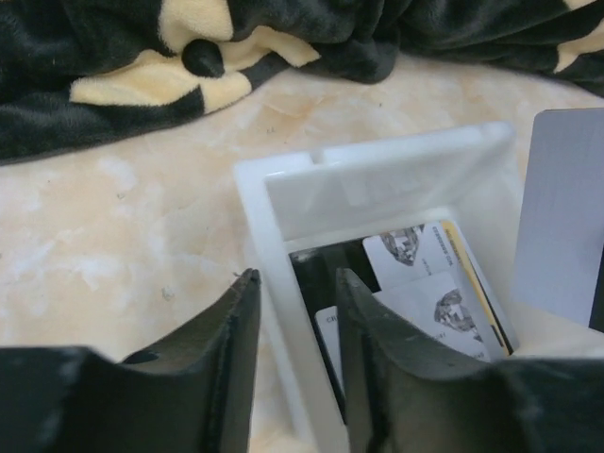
Query: Between pixel column 531, row 400 and pixel column 266, row 334, what's closest to the camera?
Result: Pixel column 531, row 400.
Query: How far is pixel column 252, row 384 from where the picture was taken in mm? Roughly is fine.
Result: Approximately 133 mm.
Query: Find the distance between pixel column 54, row 139 and the camera. Give it in mm. Roughly is fine.
Result: Approximately 216 mm.
Query: What's the distance to pixel column 394, row 221 from the camera position in mm? Roughly is fine.
Result: Approximately 240 mm.
